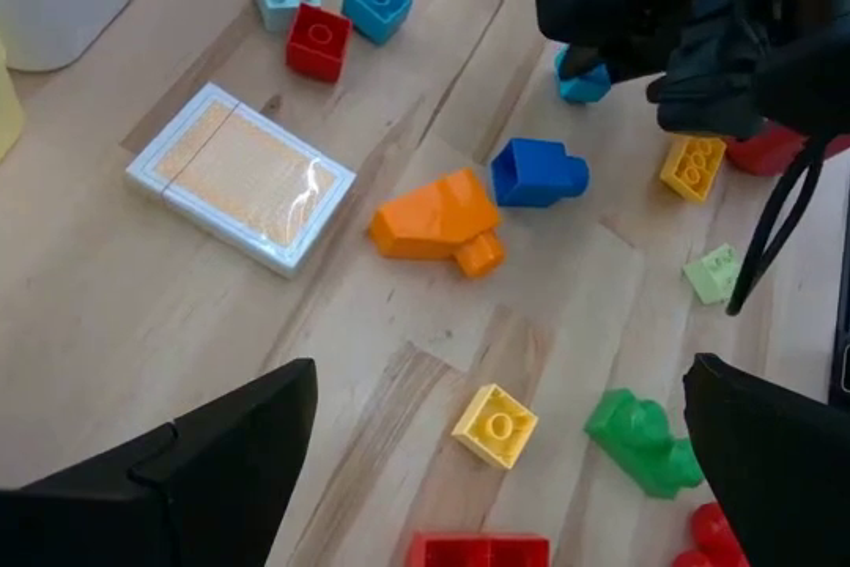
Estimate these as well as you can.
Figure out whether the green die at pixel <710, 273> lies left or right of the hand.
Looks like right.

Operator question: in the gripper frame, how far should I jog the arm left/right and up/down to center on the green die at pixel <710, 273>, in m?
Shift 0.171 m right and 0.056 m down.

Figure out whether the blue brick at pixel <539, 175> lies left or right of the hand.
Looks like right.

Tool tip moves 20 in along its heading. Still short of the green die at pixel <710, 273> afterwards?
No

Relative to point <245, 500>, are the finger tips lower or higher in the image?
The finger tips are higher in the image.

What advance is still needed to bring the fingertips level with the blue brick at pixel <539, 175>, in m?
0.218 m along the approach axis.

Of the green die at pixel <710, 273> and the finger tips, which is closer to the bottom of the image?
The finger tips are nearer the bottom of the image than the green die at pixel <710, 273>.

